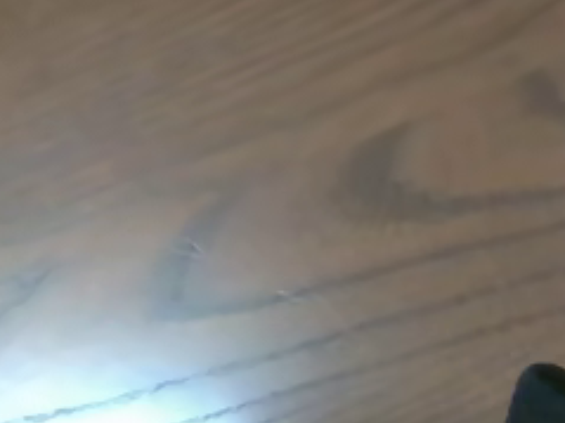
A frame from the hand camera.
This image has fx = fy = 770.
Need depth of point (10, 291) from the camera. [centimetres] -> 32 cm
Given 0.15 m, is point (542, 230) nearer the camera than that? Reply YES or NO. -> NO
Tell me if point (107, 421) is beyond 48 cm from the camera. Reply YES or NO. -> NO
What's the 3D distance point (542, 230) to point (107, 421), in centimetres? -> 20 cm
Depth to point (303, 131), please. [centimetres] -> 32 cm
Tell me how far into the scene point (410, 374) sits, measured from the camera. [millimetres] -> 340 mm
